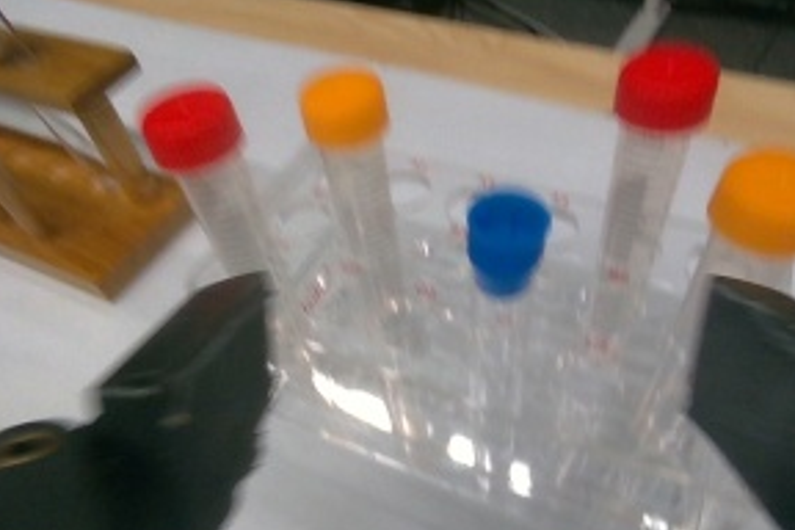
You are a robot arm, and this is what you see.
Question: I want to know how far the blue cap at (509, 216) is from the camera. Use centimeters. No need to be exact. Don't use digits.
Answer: twelve centimetres

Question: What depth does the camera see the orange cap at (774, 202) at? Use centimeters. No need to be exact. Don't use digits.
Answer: eleven centimetres

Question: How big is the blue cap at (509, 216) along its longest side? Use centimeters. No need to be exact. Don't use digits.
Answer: two centimetres

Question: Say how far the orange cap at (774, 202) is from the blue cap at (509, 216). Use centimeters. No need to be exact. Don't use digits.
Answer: five centimetres

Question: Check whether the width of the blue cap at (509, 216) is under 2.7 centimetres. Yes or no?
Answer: yes

